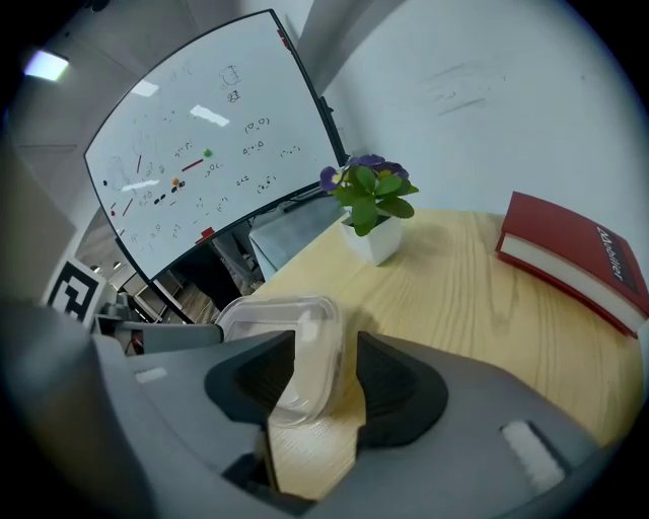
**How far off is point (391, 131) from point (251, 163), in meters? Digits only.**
0.549

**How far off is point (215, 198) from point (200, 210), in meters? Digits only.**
0.087

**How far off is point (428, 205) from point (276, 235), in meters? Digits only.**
0.644

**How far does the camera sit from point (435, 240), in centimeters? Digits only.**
21.3

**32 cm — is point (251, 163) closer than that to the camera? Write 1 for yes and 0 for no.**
0

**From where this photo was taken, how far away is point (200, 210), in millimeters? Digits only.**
501

